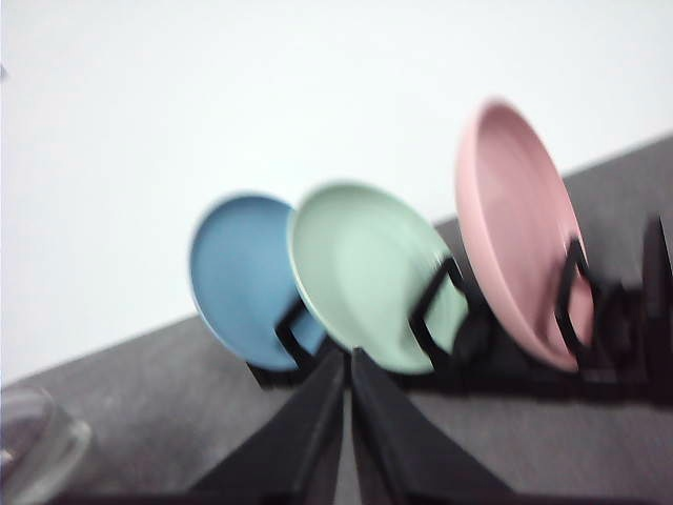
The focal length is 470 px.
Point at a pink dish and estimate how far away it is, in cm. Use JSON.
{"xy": [515, 233], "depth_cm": 39.1}
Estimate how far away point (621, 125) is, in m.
0.672
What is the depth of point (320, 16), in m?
0.657
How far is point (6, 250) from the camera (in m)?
0.860
